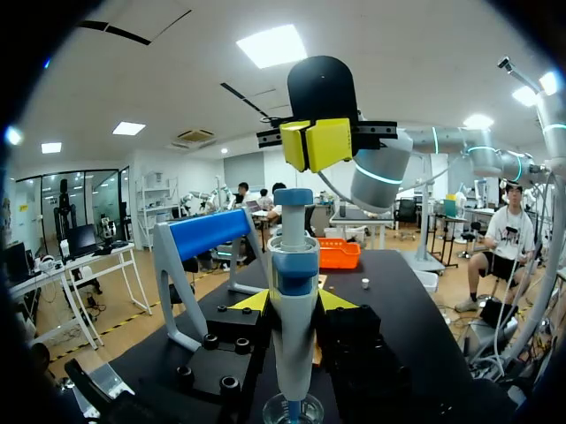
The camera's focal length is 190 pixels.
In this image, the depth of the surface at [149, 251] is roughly 11.1 feet.
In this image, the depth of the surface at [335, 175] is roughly 17.3 feet.
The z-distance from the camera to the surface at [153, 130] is 8.6 feet.
